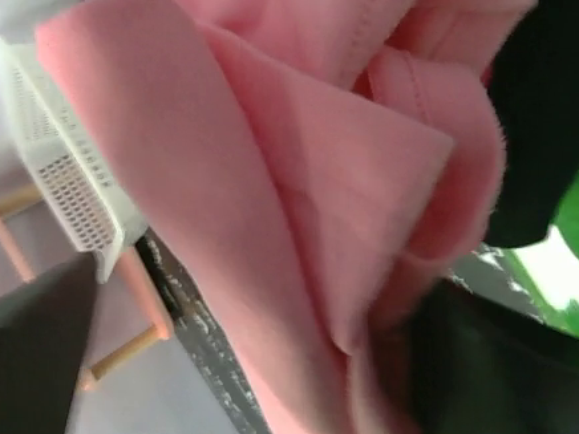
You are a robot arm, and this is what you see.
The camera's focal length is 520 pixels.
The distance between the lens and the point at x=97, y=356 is 102.7 centimeters.
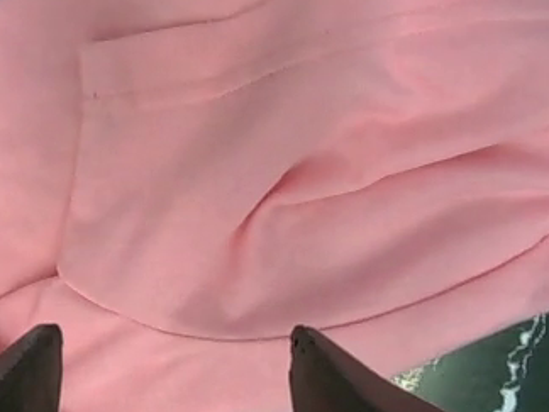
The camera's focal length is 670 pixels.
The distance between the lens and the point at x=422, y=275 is 23.1 centimeters.
